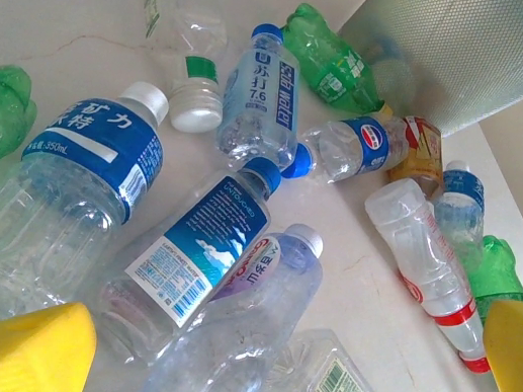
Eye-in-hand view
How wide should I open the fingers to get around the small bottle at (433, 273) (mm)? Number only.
53
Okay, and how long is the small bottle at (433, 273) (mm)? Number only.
207
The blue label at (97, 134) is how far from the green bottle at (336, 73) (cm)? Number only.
27.7
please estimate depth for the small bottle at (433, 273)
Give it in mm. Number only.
367
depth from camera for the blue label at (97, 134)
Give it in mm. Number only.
204
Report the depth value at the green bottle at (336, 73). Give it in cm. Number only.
41.9
